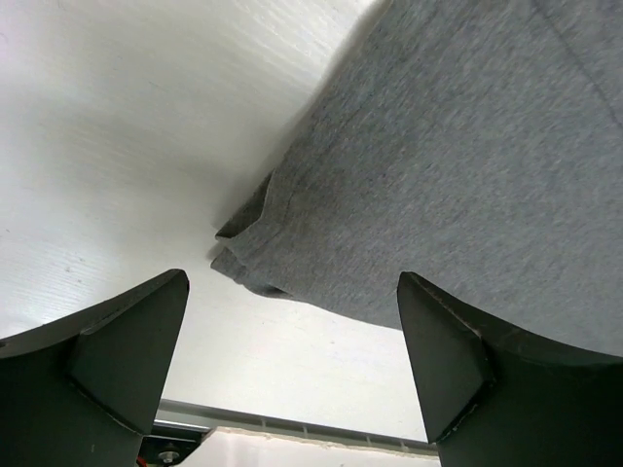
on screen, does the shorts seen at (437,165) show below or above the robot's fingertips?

In the photo, the shorts seen at (437,165) is above the robot's fingertips.

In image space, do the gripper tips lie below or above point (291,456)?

In the 2D image, the gripper tips are above point (291,456).

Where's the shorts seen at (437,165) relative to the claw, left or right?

From what I can see, right.

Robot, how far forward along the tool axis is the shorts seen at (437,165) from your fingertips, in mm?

71 millimeters forward.

